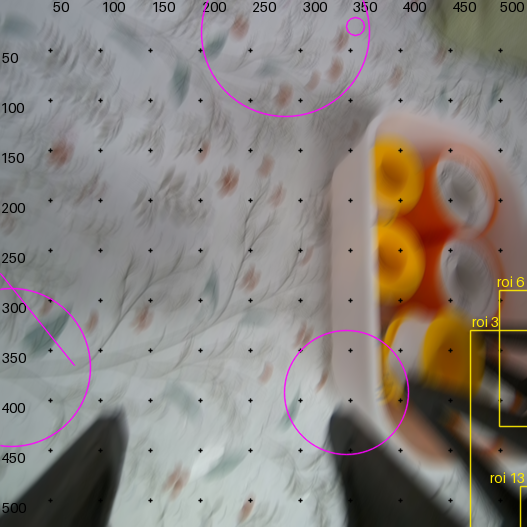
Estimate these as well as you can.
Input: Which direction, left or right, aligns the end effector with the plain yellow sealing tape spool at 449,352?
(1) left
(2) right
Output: 2
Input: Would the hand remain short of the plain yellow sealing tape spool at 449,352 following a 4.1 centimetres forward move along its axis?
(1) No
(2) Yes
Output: 2
